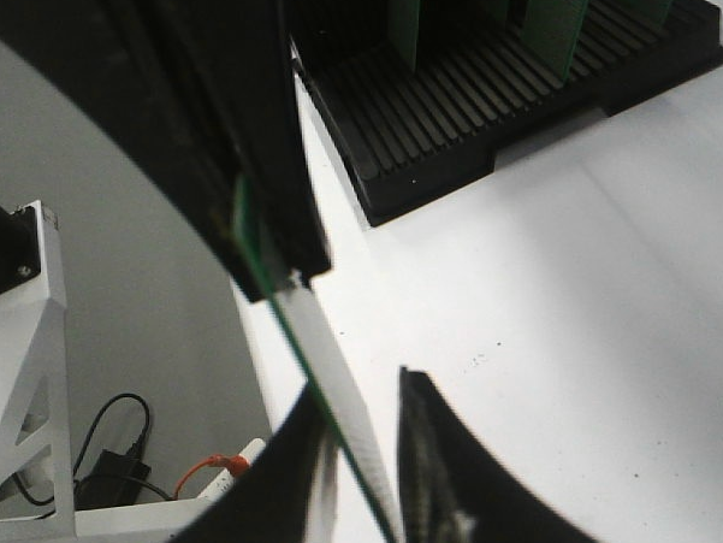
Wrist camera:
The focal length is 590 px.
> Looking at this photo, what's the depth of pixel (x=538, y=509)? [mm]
Close to 70 mm.
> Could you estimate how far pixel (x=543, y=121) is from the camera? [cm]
Its depth is about 39.3 cm.
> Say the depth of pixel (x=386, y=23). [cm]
46.5 cm.
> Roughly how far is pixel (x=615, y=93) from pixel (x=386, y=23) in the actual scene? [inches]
They're about 7.1 in apart.
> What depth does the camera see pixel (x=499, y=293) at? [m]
Close to 0.355 m.
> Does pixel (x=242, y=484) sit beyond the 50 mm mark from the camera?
Yep.
